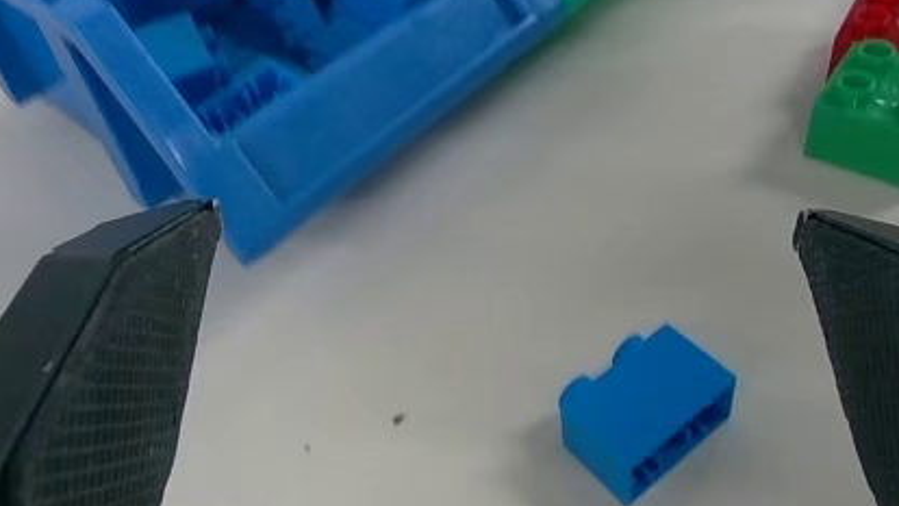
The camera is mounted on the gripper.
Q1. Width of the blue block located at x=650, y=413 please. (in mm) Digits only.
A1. 24

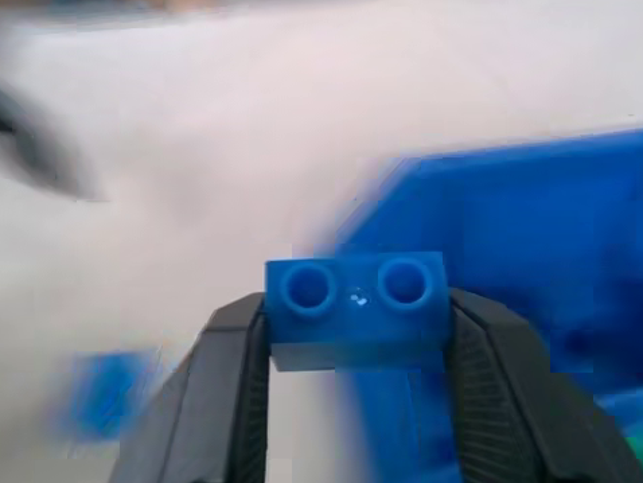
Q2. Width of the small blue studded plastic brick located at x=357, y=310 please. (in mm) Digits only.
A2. 31

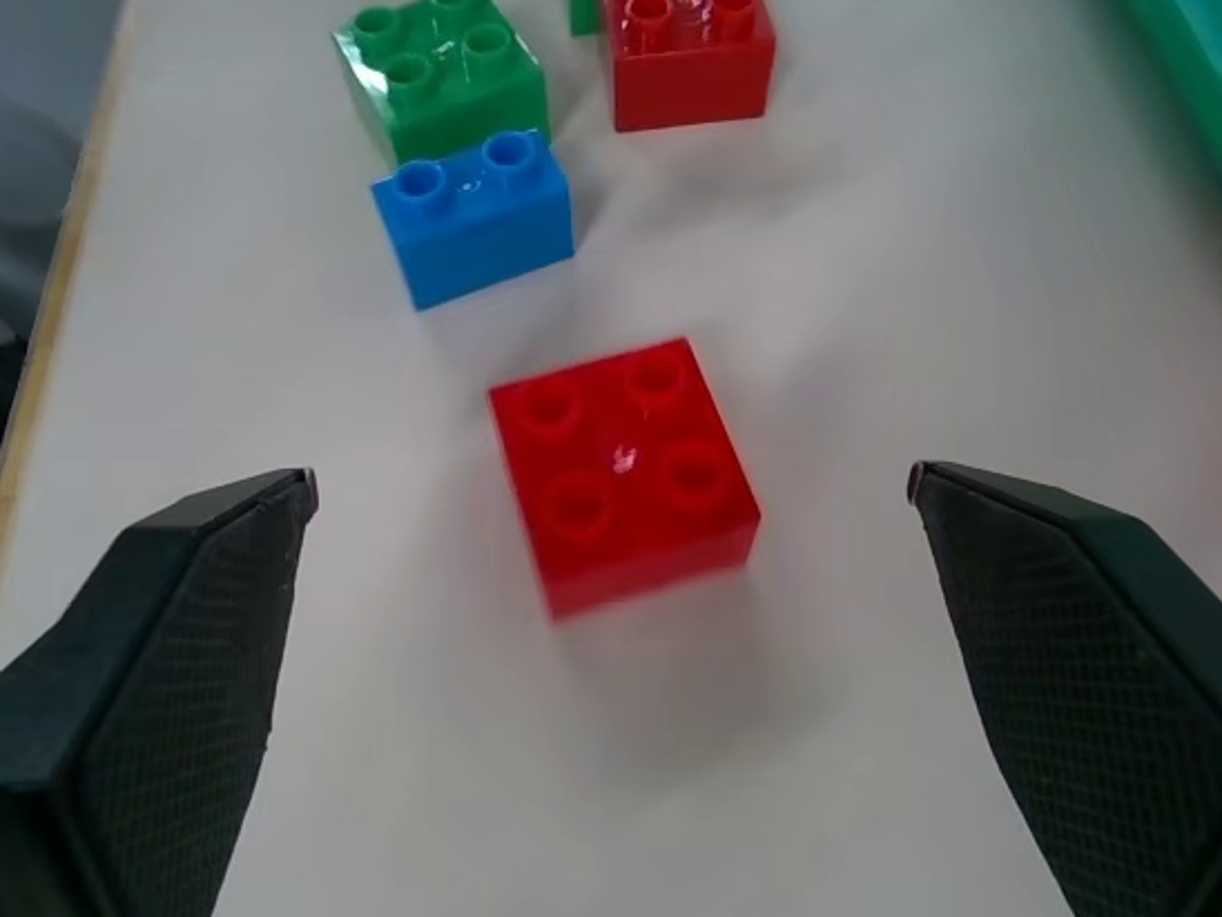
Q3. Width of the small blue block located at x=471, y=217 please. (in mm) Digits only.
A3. 32

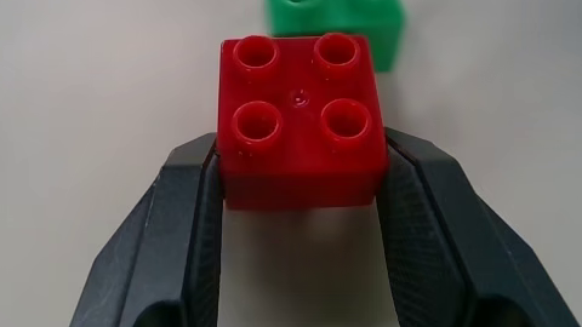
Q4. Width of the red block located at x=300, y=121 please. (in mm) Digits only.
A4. 29

